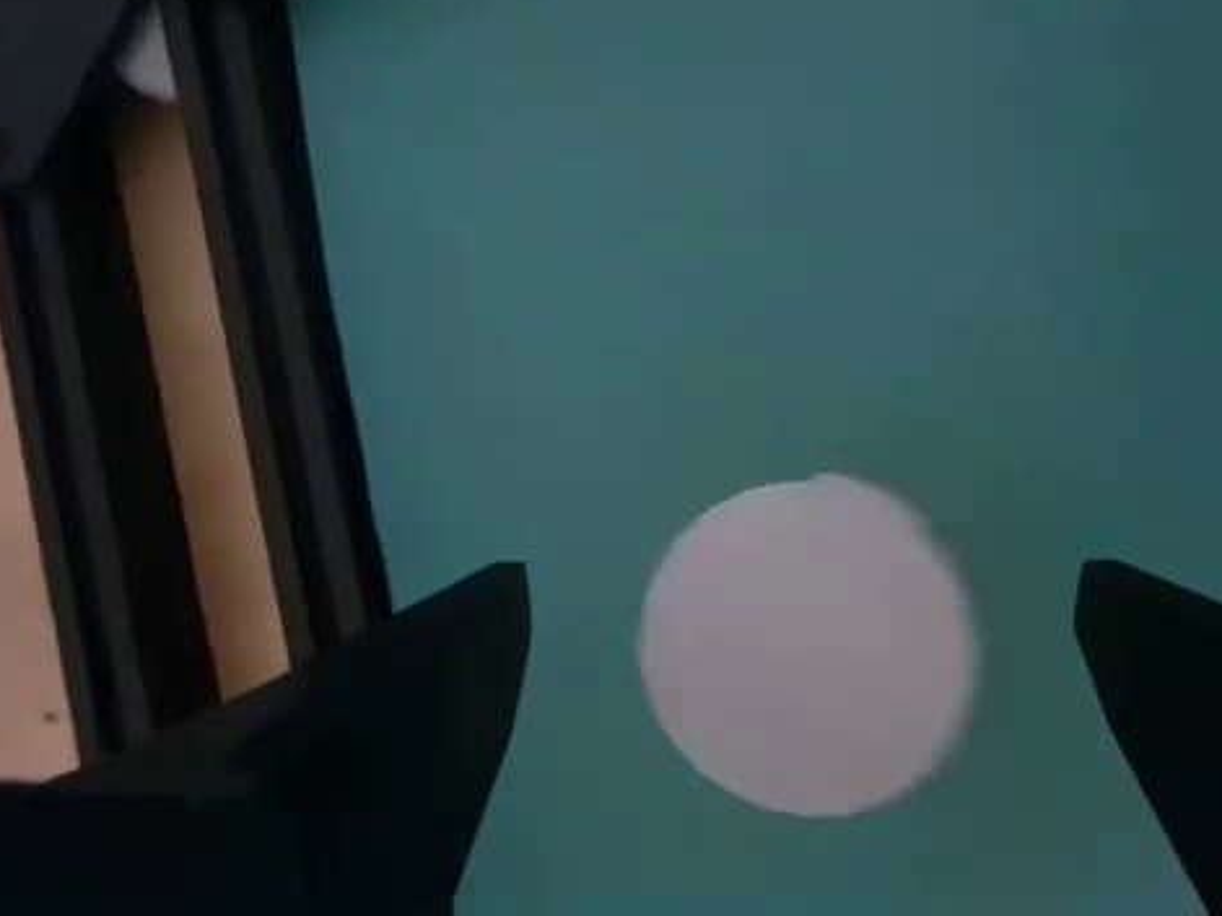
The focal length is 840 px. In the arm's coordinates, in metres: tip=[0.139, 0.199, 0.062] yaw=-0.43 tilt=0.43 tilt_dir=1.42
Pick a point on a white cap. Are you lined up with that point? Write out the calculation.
White cap: pixel (808, 642)
Where the gripper would land: (808, 603)
Offset right in the picture ≈ 0.000 m
Offset up in the picture ≈ -0.004 m
Picture right, in the arm's axes = (cos(yaw), sin(yaw)) = (cos(-0.43), sin(-0.43)) = (0.909, -0.417)
Picture up, in the arm's axes = (-sin(yaw), cos(yaw)) = (0.417, 0.909)
Move = offset right × picture right + offset up × picture up = 0.000 × (0.909, -0.417) + (-0.004) × (0.417, 0.909) = (-0.002, -0.004) m
New position = tip + move = (0.139, 0.199) + (-0.002, -0.004) = (0.137, 0.195) m
Distance to move = √((-0.002)² + (-0.004)²) = 0.004 m
Lined up (within 0.02 m)? 0.004 < 0.02, so yes
